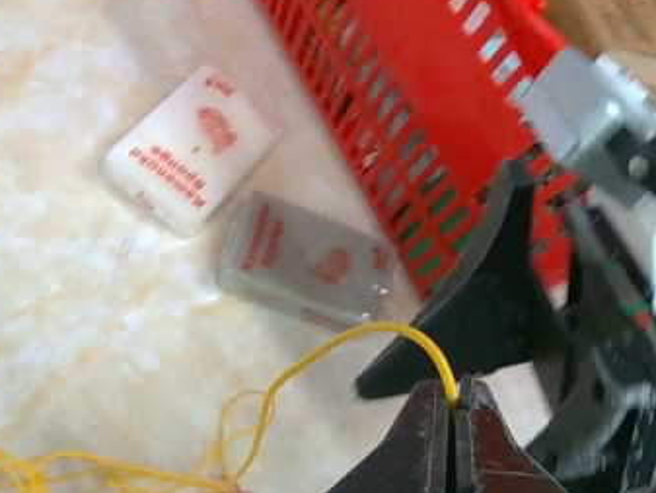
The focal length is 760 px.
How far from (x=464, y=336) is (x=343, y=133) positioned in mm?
295

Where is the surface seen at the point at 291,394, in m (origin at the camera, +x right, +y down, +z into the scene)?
(-0.023, 0.095, 0.494)

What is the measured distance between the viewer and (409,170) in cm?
51.7

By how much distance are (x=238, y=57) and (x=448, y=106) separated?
212 mm

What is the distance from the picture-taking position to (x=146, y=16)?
591mm

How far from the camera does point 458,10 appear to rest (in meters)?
0.424

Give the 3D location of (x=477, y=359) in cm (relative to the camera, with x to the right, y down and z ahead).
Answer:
(6.5, 4.9, 32.6)

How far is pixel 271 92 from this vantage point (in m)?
0.603

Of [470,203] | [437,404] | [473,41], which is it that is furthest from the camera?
[470,203]

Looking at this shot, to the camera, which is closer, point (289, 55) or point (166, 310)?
point (166, 310)

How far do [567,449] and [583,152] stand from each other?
9.0 centimetres

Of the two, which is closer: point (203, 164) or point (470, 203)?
point (470, 203)

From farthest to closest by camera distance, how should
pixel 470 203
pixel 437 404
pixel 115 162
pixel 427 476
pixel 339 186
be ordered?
pixel 339 186
pixel 115 162
pixel 470 203
pixel 437 404
pixel 427 476

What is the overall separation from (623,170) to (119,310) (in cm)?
34.5

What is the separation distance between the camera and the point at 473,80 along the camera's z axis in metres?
0.429

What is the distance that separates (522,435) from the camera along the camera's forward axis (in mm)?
545

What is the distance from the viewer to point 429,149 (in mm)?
491

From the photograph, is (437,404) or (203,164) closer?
(437,404)

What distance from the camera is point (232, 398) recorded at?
47.8cm

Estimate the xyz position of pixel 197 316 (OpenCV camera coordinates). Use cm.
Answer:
(-8.0, 4.5, 49.6)

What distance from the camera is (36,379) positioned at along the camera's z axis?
1.454ft

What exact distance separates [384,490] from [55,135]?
1.557 ft

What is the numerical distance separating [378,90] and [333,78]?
0.053 m
